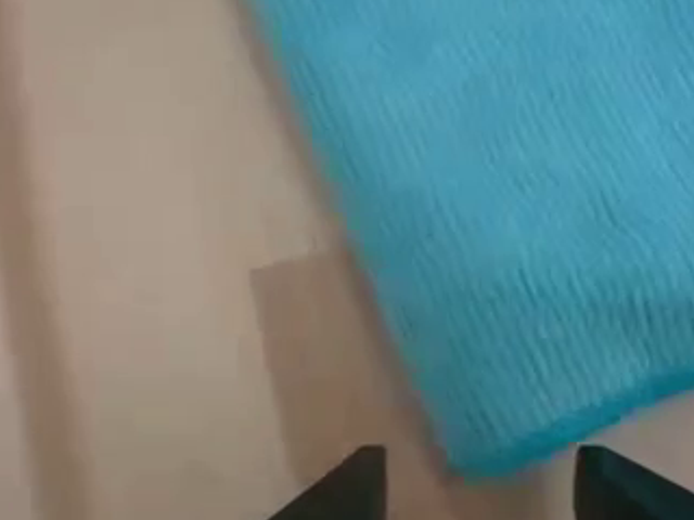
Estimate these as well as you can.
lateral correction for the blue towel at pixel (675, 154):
right
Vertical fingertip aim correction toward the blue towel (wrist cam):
up
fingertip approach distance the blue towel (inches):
0.9
